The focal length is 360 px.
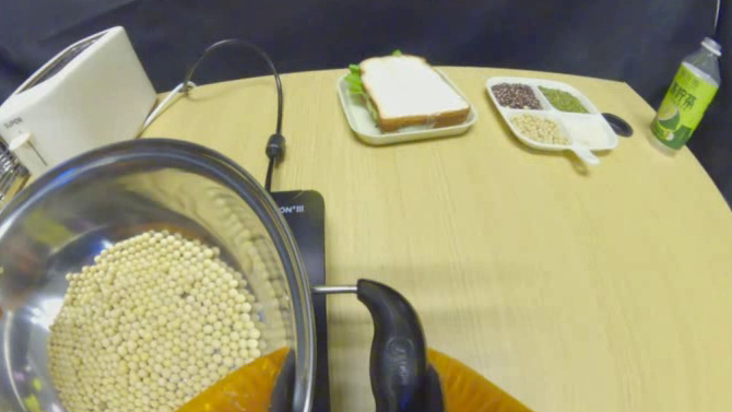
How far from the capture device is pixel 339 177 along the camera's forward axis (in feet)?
1.15

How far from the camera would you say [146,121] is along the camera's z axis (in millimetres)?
422

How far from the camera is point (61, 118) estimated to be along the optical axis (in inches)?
9.77

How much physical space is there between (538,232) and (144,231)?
334 mm

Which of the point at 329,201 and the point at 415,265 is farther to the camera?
the point at 329,201

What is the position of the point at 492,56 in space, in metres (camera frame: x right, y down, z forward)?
(0.250, -0.334, 0.603)

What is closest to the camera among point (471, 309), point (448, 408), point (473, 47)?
point (448, 408)

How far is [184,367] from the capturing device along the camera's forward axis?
0.536 ft

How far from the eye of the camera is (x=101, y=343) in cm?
16.6

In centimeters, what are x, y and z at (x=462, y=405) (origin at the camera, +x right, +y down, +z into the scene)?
(3.1, 6.9, 8.9)

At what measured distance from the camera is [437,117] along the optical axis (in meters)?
0.36

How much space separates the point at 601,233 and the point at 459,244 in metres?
0.16

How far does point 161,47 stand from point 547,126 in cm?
61.5

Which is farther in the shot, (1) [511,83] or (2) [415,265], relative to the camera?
(1) [511,83]

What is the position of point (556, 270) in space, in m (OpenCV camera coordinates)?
(0.171, 0.063, 0.276)

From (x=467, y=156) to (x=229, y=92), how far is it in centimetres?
34.8

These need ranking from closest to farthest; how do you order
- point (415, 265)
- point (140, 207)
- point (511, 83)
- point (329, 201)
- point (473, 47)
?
1. point (140, 207)
2. point (415, 265)
3. point (329, 201)
4. point (511, 83)
5. point (473, 47)

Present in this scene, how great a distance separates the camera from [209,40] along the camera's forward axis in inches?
19.29

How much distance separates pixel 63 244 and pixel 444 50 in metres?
0.66

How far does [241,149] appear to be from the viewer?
0.38 metres

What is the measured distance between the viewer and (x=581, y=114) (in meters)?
0.40

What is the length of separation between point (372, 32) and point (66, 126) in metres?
0.50
